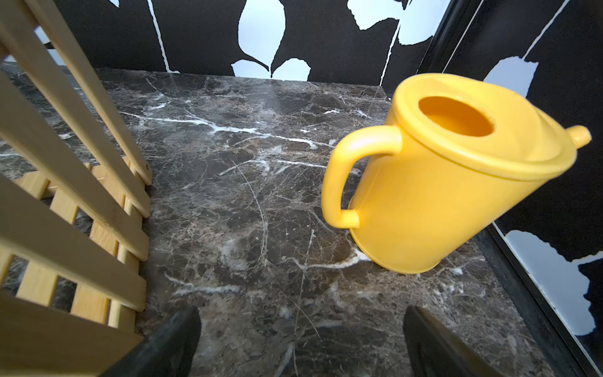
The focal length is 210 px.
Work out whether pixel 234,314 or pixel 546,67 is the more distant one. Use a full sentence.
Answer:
Ranking pixel 234,314 and pixel 546,67 by depth, the farther comes out as pixel 546,67.
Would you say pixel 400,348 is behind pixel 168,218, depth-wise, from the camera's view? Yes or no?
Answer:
no
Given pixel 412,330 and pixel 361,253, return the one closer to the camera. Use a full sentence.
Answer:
Between pixel 412,330 and pixel 361,253, the one closer to the camera is pixel 412,330.
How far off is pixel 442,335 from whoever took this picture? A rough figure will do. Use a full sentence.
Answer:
The camera is separated from pixel 442,335 by 3 inches.
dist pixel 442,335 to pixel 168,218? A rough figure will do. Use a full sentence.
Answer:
The straight-line distance between pixel 442,335 and pixel 168,218 is 8 inches.
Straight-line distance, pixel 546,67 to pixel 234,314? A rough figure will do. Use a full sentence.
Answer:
The 3D distance between pixel 546,67 and pixel 234,314 comes to 16 inches.
